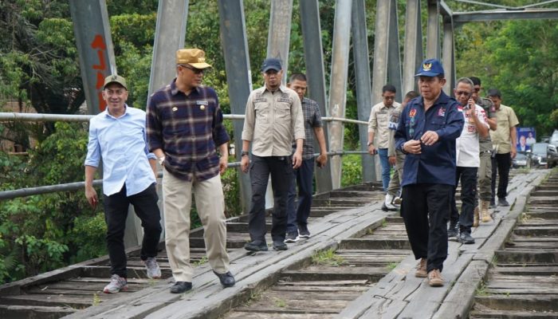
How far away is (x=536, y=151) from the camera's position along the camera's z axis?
41.8m

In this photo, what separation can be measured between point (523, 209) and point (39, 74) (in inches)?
494

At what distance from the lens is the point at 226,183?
14.9m

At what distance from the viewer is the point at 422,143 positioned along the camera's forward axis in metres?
5.82

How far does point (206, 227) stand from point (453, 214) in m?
3.02

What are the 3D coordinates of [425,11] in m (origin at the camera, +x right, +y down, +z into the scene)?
(5.19, -5.25, 34.69)

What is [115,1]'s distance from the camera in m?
25.0

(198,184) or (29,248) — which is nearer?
(198,184)

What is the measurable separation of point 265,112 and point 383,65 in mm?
10031

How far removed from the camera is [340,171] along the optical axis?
14.8 m

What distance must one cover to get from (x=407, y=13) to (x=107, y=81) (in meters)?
15.9

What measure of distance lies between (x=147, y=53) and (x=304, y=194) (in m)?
15.7

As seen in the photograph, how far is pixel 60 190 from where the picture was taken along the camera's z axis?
6.03m

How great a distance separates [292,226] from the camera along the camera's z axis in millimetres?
8031

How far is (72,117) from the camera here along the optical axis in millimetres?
6223

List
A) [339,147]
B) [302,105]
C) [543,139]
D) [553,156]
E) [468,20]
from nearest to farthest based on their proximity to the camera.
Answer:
[302,105], [339,147], [468,20], [553,156], [543,139]

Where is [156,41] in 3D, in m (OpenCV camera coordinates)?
(-0.99, -0.95, 7.87)

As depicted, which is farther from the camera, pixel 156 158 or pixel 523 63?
pixel 523 63

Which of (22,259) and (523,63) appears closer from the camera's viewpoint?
(22,259)

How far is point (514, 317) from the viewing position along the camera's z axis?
4.87 metres

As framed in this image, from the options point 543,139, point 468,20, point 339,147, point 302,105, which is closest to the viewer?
point 302,105

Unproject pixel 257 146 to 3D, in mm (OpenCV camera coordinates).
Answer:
(-161, -100, 7457)

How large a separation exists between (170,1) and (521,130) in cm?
4151
